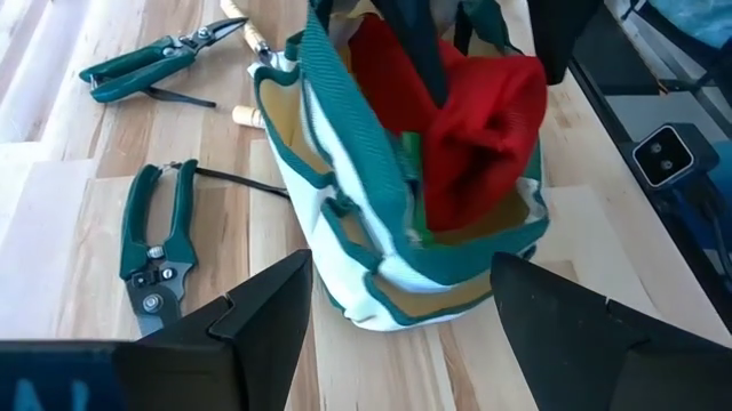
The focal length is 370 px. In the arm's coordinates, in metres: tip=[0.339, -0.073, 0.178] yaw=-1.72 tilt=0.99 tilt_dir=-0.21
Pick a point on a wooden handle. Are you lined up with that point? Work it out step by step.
Wooden handle: at (247, 118)
Spot straight below the gripper: (363, 388)
Gap right in the picture: about -0.111 m
Gap up in the picture: about 0.223 m
Picture right, in the arm's axes = (cos(yaw), sin(yaw)) = (cos(-1.72), sin(-1.72)) = (-0.149, -0.989)
Picture up, in the arm's axes = (-sin(yaw), cos(yaw)) = (0.989, -0.149)
Move = gap right * picture right + gap up * picture up = -0.111 * (-0.149, -0.989) + 0.223 * (0.989, -0.149) = (0.237, 0.077) m
Goal = tip + move = (0.339, -0.073) + (0.237, 0.077) = (0.576, 0.004) m
Distance to move = sqrt(0.237^2 + 0.077^2) = 0.249 m
Lined up (within 0.02 m)? 0.249 >= 0.02, so no
